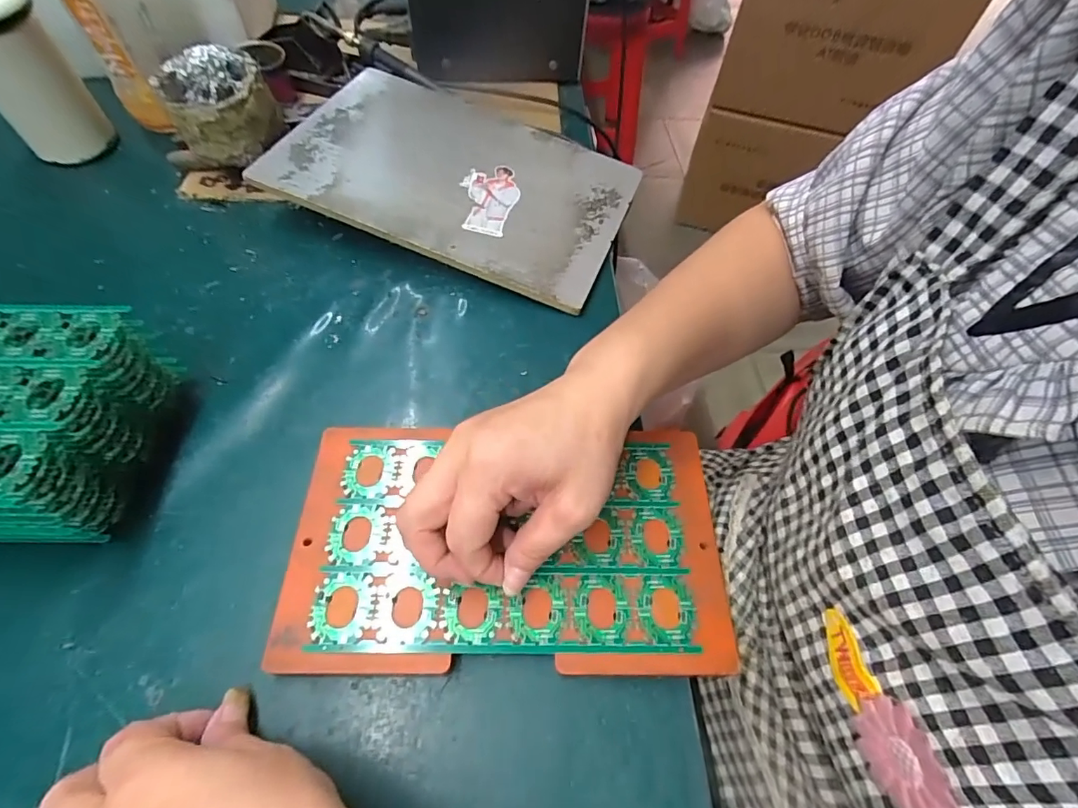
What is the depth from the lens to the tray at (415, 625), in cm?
29.0
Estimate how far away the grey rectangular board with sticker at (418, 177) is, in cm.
45.2
